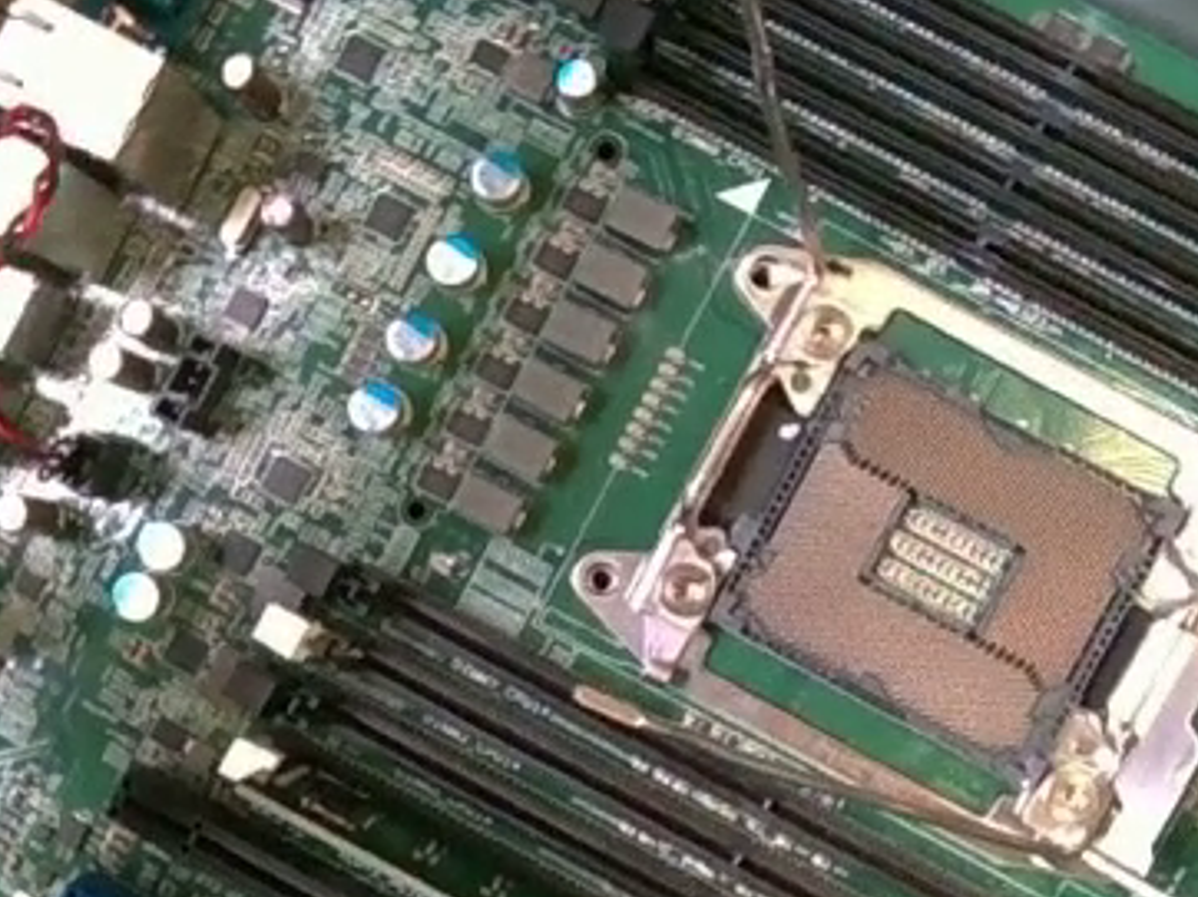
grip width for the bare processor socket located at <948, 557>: 5.8 cm
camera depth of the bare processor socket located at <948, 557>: 21.2 cm
